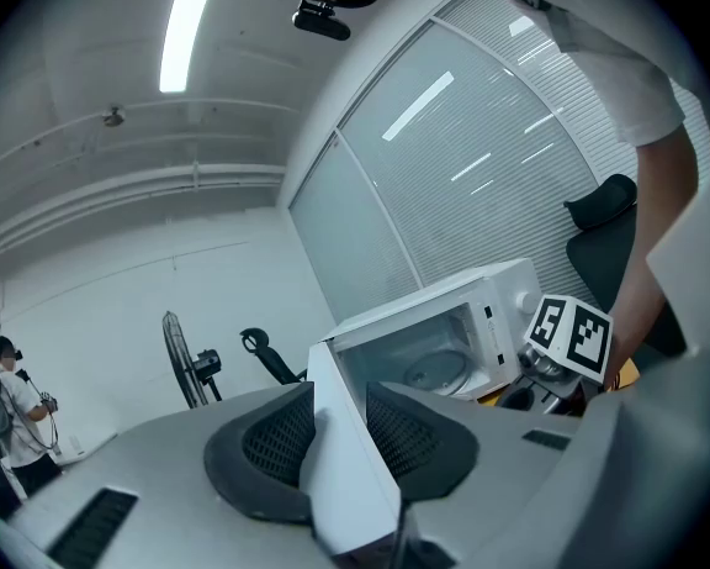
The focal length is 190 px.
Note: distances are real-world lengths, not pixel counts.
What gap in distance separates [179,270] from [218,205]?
886mm

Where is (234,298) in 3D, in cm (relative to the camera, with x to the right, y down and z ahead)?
(-112.4, 12.2, 154.5)

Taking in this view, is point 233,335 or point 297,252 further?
point 297,252

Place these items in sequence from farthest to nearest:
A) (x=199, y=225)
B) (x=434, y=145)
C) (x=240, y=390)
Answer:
(x=199, y=225)
(x=240, y=390)
(x=434, y=145)

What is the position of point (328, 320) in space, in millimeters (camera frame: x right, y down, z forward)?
(-280, 382, 1948)

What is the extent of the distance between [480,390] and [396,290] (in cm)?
99.1

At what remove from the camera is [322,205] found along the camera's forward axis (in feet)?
5.217

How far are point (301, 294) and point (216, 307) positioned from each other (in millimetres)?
844

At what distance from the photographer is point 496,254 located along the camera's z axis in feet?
2.679

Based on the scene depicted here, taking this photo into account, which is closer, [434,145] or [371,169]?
[434,145]

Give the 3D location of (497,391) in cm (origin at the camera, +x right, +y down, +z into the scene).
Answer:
(30.1, 21.9, 30.8)

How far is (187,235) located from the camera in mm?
1446

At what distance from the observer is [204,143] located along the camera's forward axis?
146.1 centimetres

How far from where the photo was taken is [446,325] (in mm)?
531

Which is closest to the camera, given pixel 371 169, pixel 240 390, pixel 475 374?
pixel 475 374

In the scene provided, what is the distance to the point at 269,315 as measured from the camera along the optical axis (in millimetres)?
1666

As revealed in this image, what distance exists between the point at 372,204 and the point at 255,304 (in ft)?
4.470

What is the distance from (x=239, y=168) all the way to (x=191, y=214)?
0.729 m

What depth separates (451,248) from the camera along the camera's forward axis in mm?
972

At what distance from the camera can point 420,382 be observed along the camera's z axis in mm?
429

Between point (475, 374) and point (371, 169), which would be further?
point (371, 169)

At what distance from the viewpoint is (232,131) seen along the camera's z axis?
1.481 metres

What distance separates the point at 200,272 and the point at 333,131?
1.707 m
